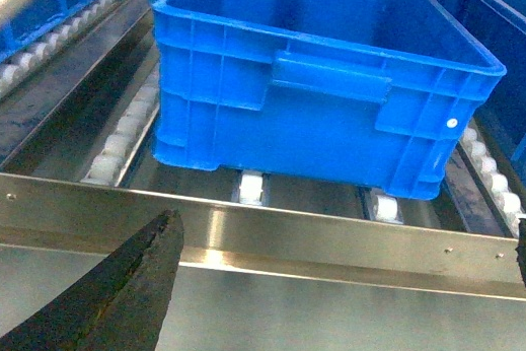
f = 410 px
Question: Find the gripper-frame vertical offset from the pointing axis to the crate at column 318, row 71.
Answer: 0.056 m down.

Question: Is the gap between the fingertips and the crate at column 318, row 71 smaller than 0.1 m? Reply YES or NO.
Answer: NO.

